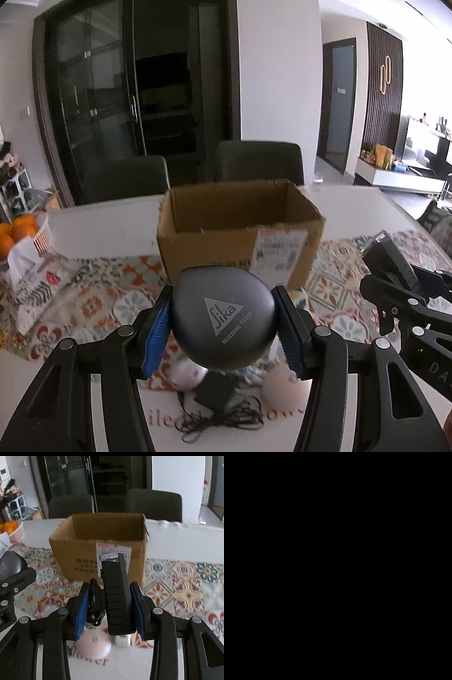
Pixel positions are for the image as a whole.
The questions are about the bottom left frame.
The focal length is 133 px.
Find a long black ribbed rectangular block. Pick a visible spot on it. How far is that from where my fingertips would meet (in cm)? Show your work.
Where the fingertips would meet: at (110, 588), depth ≈ 12.9 cm
Long black ribbed rectangular block: at (116, 591), depth ≈ 9.9 cm
Forward = object depth - fingertip depth = 9.9 - 12.9 = -3.0 cm
Right of the fingertips ≈ 0.4 cm
Down from the fingertips ≈ -0.6 cm
Total distance = √(forward² + right² + down²) = √((-3.0)² + 0.4² + (-0.6)²) = 3.1 cm
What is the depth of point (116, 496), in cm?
328.5
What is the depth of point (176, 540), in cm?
50.3
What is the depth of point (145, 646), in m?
0.228
